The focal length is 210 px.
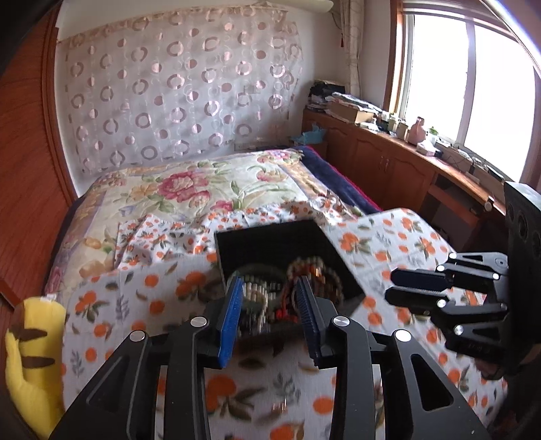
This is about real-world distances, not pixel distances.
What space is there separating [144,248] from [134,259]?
51 millimetres

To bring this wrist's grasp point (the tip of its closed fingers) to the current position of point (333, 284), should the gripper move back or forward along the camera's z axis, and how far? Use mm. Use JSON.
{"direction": "forward", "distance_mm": 80}

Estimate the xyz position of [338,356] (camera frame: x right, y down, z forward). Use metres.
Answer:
(0.025, 0.045, 0.062)

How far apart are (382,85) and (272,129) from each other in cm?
121.2

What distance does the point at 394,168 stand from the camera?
4.004 feet

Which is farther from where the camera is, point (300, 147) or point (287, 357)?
point (300, 147)

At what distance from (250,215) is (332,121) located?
1408 mm

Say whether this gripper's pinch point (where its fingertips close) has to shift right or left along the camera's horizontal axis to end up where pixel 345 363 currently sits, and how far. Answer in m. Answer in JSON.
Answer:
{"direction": "right", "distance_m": 0.025}

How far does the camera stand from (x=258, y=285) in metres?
0.220

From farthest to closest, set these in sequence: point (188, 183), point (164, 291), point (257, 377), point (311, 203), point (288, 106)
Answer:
point (288, 106), point (188, 183), point (311, 203), point (164, 291), point (257, 377)

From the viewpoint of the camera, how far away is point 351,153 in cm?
155.9

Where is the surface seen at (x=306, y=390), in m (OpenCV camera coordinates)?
(0.035, 0.153, 0.154)

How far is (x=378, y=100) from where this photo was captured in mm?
1490

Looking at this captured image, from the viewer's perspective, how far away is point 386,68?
4.067 ft

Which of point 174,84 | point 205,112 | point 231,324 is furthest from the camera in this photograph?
point 205,112

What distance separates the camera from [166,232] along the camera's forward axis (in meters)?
0.679

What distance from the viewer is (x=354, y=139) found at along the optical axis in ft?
4.875

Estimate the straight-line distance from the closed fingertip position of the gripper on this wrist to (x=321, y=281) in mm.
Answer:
93

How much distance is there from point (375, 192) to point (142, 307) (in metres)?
1.611

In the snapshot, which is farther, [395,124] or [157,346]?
[395,124]

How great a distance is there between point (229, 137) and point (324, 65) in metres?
1.308

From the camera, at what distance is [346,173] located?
66.16 inches

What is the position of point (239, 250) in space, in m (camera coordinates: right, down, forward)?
(-0.037, 0.024, 0.249)

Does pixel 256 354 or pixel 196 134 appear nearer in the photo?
pixel 256 354

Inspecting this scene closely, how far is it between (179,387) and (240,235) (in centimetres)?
20.2

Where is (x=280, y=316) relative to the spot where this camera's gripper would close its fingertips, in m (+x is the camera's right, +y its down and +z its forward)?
(0.010, 0.052, 0.066)

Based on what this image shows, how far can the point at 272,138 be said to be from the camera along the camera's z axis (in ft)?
6.529
